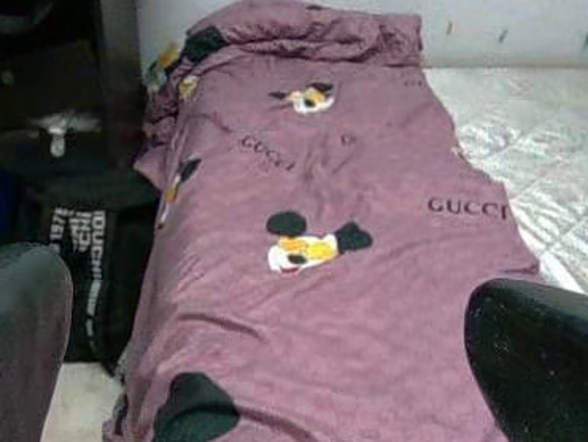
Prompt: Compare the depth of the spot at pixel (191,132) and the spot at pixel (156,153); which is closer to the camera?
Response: the spot at pixel (191,132)

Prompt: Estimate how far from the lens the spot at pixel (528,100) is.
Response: It's roughly 130.8 cm from the lens.

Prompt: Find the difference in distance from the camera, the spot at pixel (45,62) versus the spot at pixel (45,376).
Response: Close to 93.3 cm.

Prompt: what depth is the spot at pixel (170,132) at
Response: Close to 132.8 cm.

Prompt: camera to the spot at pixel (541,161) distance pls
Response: Close to 106.8 cm.

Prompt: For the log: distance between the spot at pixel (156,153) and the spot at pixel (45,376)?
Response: Roughly 122.2 cm in a straight line.

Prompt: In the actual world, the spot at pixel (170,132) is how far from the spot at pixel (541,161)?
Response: Close to 70.2 cm.

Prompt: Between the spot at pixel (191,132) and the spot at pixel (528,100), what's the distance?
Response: approx 66.5 cm

